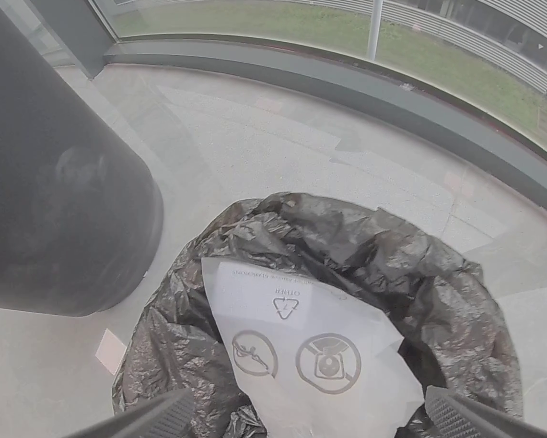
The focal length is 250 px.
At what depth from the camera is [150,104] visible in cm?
60.0

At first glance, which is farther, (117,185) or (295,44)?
(295,44)

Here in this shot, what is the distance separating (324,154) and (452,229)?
0.833ft

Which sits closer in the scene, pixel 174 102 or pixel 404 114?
pixel 404 114

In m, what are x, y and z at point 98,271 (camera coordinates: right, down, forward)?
(-0.243, 0.062, 0.302)

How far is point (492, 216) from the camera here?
336mm

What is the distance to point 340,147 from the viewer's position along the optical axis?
1.432 ft

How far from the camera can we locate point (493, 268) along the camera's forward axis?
30.2cm

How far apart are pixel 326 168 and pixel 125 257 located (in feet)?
1.141

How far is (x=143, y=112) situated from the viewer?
1.938 ft

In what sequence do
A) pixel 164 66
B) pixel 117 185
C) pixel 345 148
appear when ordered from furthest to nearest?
pixel 164 66, pixel 345 148, pixel 117 185

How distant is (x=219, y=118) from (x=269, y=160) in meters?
0.168

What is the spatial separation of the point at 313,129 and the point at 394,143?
0.500ft

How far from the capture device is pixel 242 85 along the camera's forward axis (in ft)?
1.812

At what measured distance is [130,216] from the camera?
1.111 feet

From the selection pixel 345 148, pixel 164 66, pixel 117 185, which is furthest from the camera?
pixel 164 66

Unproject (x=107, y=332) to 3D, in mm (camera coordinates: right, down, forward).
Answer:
(-305, 187, 373)

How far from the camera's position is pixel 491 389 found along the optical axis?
7.8cm

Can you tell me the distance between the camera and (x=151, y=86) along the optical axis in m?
0.637

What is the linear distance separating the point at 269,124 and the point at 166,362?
1.488 feet

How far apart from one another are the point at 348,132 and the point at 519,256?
0.382 meters

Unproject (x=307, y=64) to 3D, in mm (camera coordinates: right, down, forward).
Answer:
(62, -322, 480)

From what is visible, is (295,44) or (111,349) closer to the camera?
(111,349)
